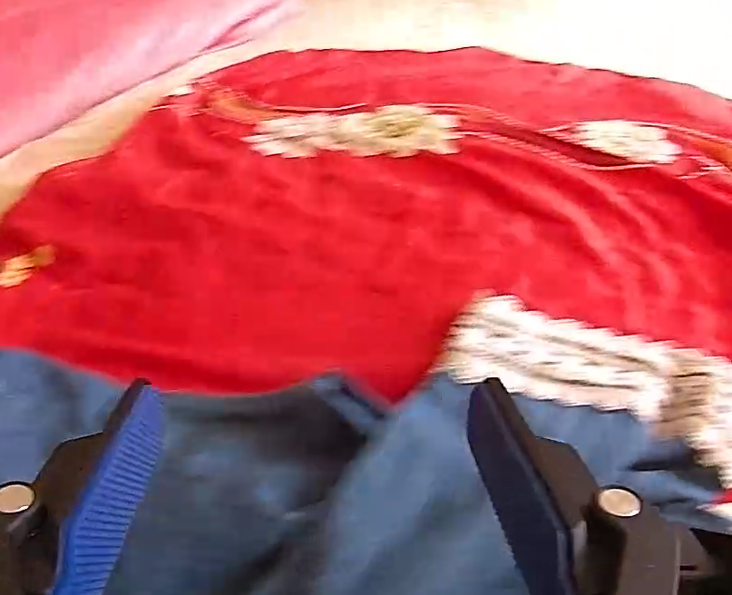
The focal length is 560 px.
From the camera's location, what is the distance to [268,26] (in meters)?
0.932

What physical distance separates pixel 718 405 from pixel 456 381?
14.1 centimetres

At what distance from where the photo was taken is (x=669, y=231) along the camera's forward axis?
1.241 ft

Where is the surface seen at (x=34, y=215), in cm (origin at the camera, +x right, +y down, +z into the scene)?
(-31.1, -7.4, 45.6)

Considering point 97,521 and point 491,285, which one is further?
point 491,285

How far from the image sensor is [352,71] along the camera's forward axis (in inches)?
26.13

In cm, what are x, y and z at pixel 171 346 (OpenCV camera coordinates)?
(-12.4, 3.3, 34.4)

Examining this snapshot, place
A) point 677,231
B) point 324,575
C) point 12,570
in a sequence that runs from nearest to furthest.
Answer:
point 12,570 → point 324,575 → point 677,231

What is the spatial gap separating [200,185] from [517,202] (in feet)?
0.871

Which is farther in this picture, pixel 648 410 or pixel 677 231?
pixel 677 231

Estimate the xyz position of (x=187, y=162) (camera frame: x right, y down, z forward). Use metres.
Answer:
(-0.171, -0.129, 0.506)

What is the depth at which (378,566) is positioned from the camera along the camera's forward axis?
0.716 feet

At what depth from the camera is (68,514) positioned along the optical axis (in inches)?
2.98

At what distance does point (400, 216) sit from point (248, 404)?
20.2 centimetres

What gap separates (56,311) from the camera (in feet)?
1.244

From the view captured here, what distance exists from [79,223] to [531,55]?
24.06 inches

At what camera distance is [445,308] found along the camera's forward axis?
0.347 metres

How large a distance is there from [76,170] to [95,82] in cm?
31.8

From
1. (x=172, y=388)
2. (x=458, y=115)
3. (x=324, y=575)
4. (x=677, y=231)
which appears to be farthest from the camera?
(x=458, y=115)

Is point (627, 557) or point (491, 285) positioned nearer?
point (627, 557)

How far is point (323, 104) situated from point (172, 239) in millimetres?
272

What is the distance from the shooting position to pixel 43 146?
0.657 m

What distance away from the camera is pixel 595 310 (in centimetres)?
33.6
